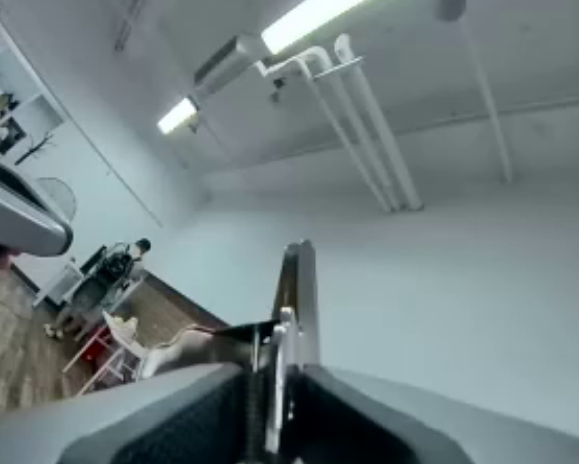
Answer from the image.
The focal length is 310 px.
Q: Would you say the surface at (316, 86) is behind the surface at (136, 105), depth-wise, from the camera's view? Write 1 for yes and 0 for no.
A: 0
Q: Would you say the surface at (546, 239) is behind the surface at (78, 247), depth-wise, from the camera's view? Write 1 for yes and 0 for no.
A: 0
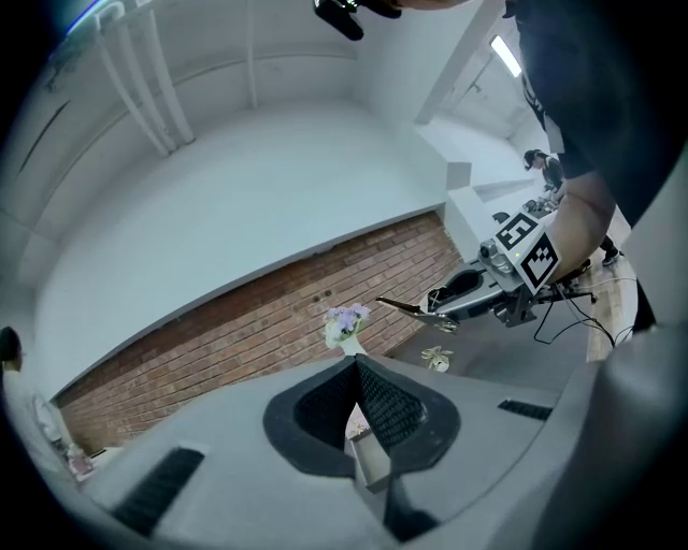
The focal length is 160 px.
Q: Would you say the surface at (306, 336) is behind the surface at (400, 157), depth-wise, from the camera's view? Write 1 for yes and 0 for no.
A: 0
Q: Would you say the surface at (391, 293) is behind the surface at (449, 211), depth-wise, from the camera's view? Write 1 for yes and 0 for no.
A: 0
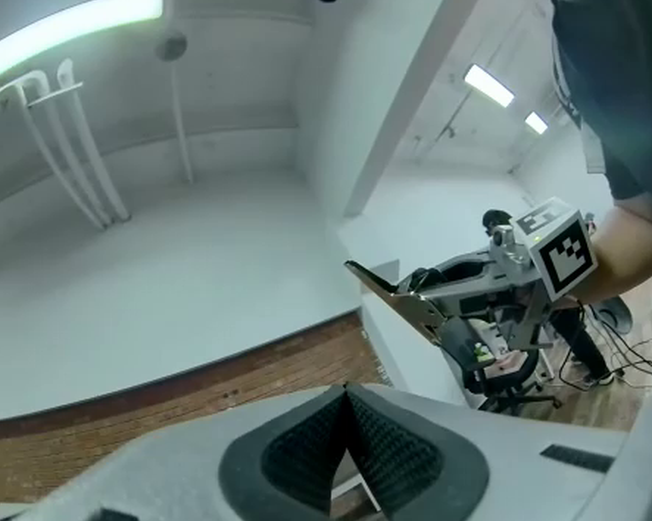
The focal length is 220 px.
Q: Would you say the surface at (264, 183) is behind the surface at (461, 168), depth-wise, from the camera's view? Write 1 for yes and 0 for no.
A: 0
Q: Would you say the surface at (418, 364) is behind the surface at (520, 189), depth-wise, from the camera's view? Write 1 for yes and 0 for no.
A: 0
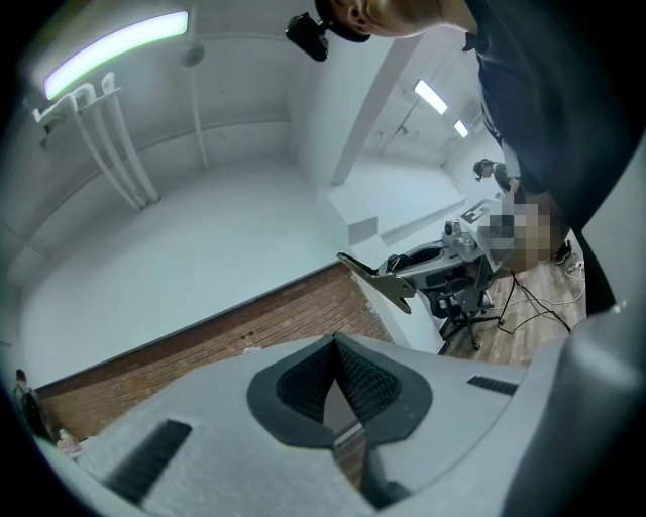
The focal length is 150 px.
Q: Would you say the surface at (287, 195) is behind the surface at (198, 248), depth-wise, from the camera's view? Write 1 for yes and 0 for no.
A: 1
Q: Would you say the surface at (260, 148) is behind the surface at (390, 275), depth-wise, from the camera's view? Write 1 for yes and 0 for no.
A: 1
